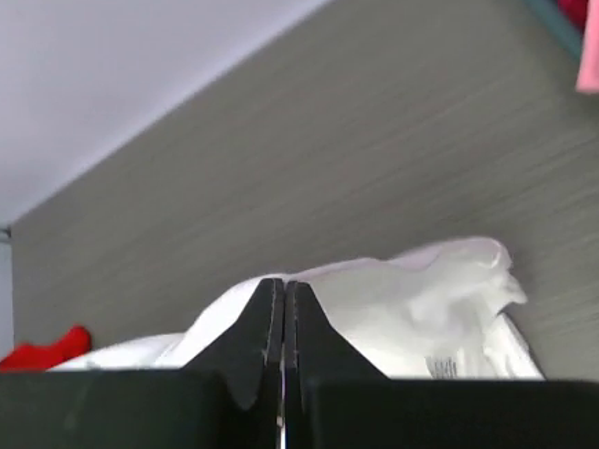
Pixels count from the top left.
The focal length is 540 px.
Input: What's the camera depth reading for the spot at (233, 189) in meters?
Output: Approximately 0.662 meters
Input: the spot at (408, 174) or the spot at (474, 406) nearer to camera
Output: The spot at (474, 406)
Input: what depth is the spot at (592, 55) at
In meters, please.
Output: Approximately 0.352 meters
Input: How long would a straight line from the spot at (592, 55) to the spot at (241, 327) be in meters?
Output: Approximately 0.346 meters
Input: At what distance from the camera does the spot at (241, 327) appear in meters?
Output: Approximately 0.104 meters
Input: Estimate the camera's range to the spot at (427, 190). In meters, please.
Output: Approximately 0.515 meters
Input: Distance of the spot at (114, 88) from the lens in meters?
Output: Approximately 0.712 meters
